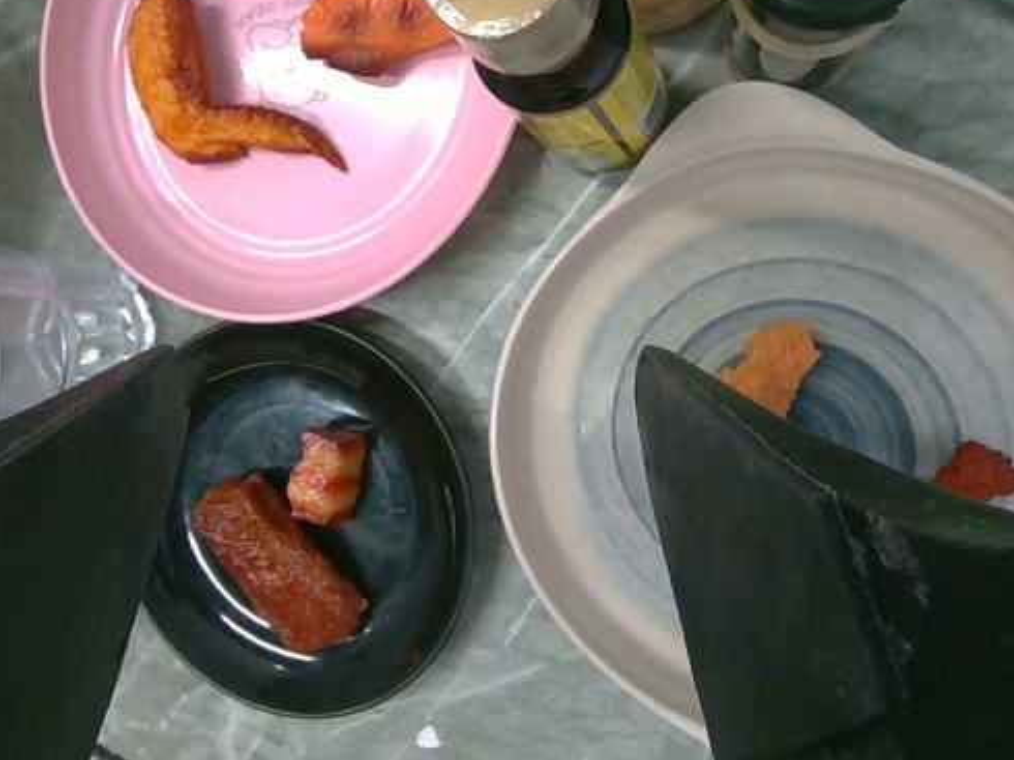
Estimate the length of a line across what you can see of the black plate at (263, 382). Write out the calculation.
Physical size ≈ 14.6 cm
Opposite edges: (290, 712), (342, 330)
Size in pixels = √((342 - 290)² + (712 - 330)²) = 386 px
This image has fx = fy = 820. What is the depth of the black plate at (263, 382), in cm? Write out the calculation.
Depth = focal length × physical size / size in pixels = 820 × 14.6 / 386 = 31.0 cm
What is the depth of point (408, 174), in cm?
29.9
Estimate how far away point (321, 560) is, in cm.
30.0
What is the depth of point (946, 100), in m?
0.249
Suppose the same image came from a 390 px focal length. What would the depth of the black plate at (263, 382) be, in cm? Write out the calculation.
Depth = focal length × physical size / size in pixels = 390 × 14.6 / 386 = 14.8 cm
